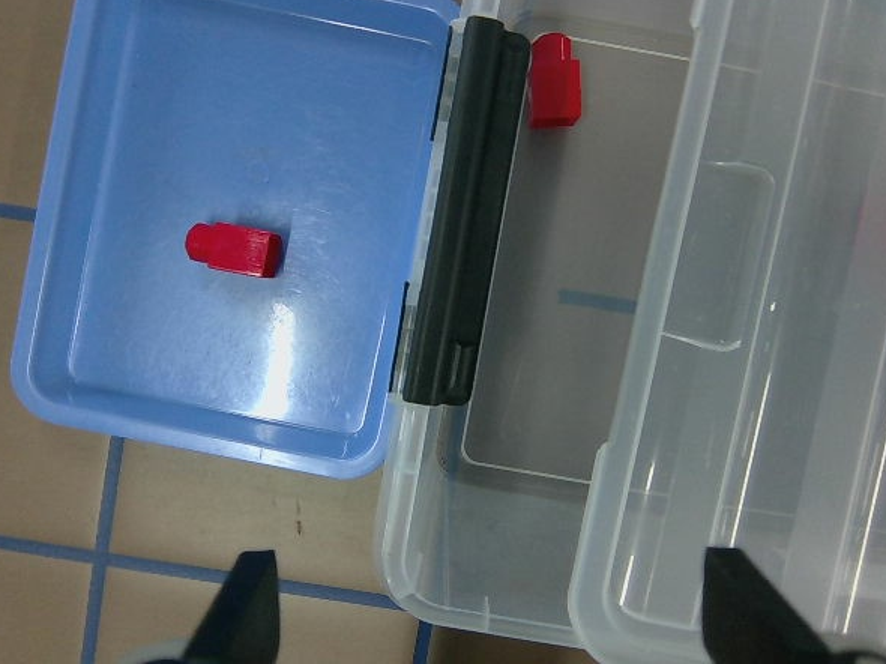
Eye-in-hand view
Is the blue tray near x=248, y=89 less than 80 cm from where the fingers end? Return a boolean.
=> True
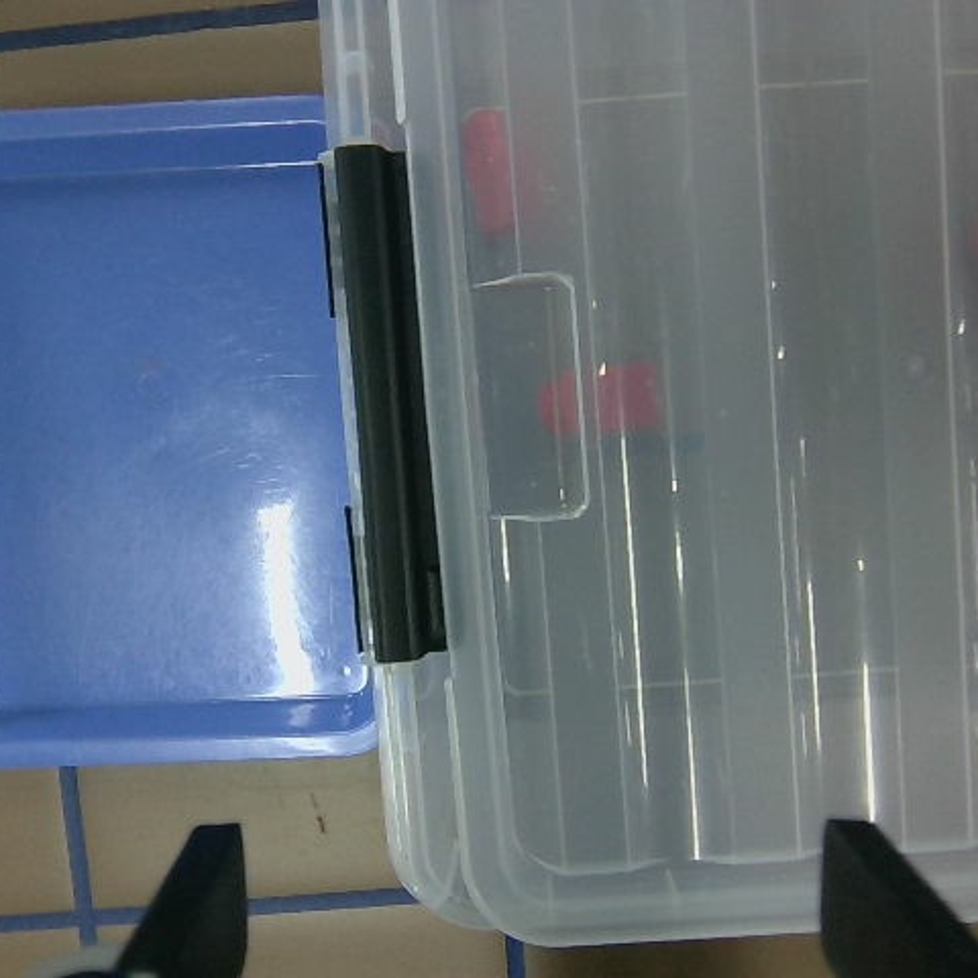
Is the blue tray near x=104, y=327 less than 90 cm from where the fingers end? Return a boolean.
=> True
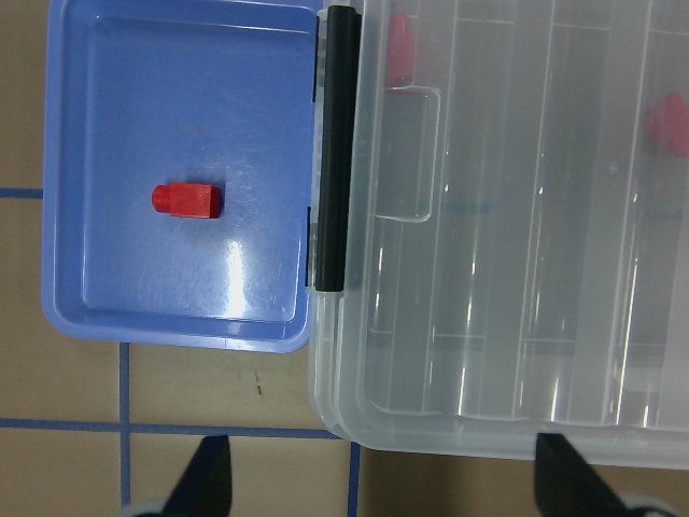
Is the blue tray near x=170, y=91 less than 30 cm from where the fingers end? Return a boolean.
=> False
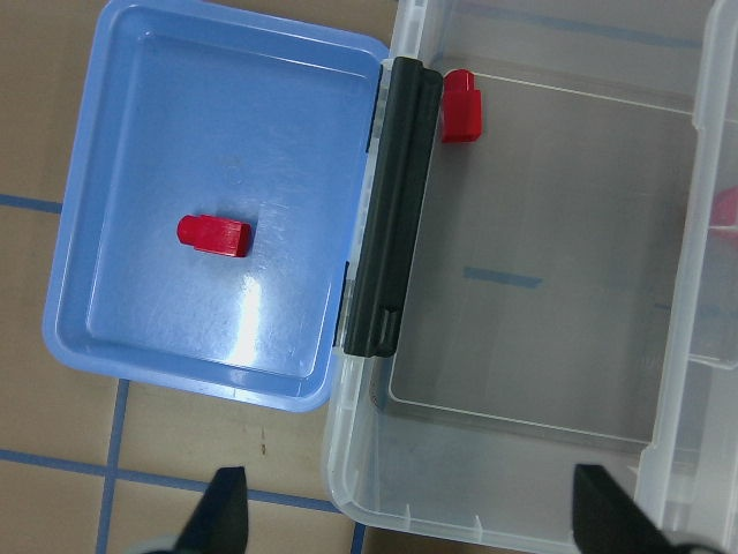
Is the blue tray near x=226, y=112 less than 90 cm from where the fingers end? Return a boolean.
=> True
